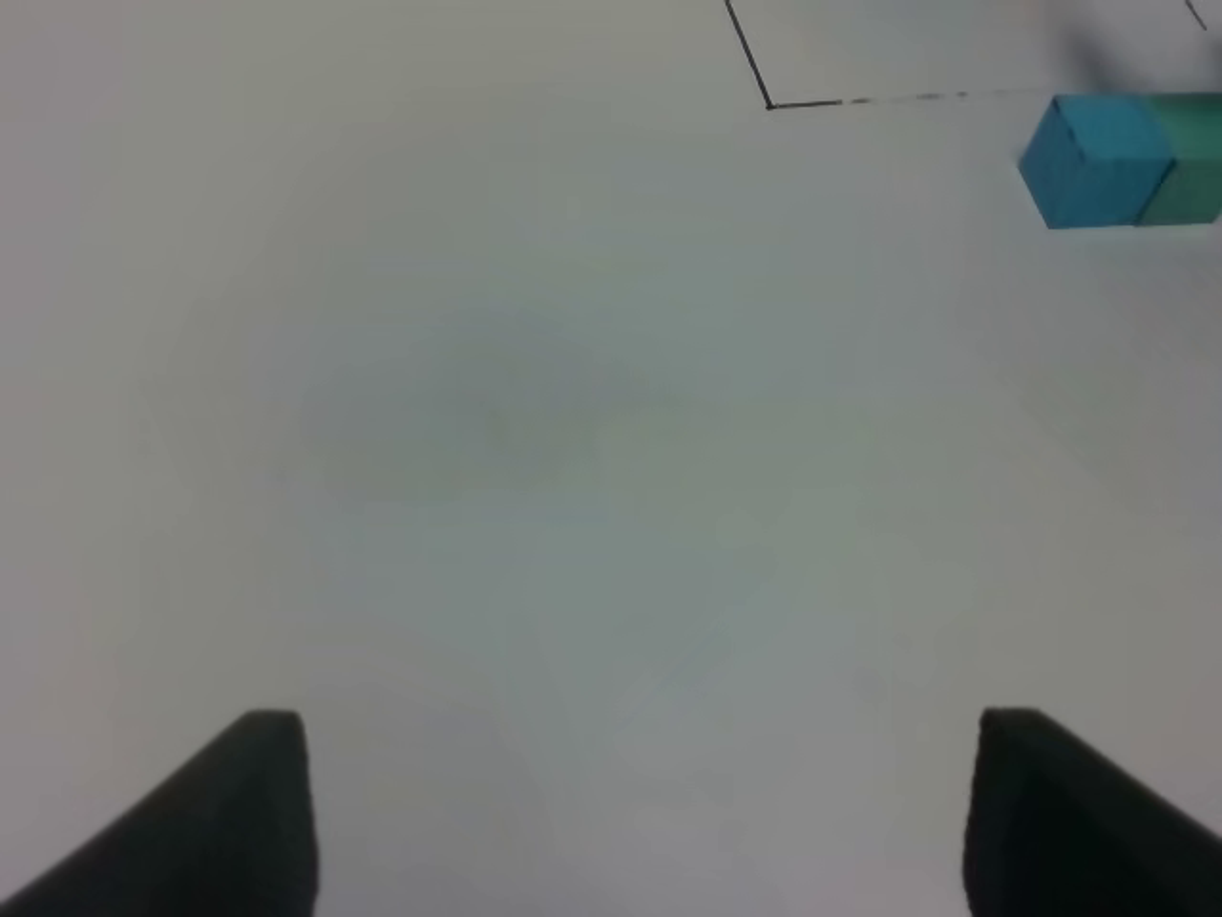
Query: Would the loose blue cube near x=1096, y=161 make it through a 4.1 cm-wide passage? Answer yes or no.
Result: no
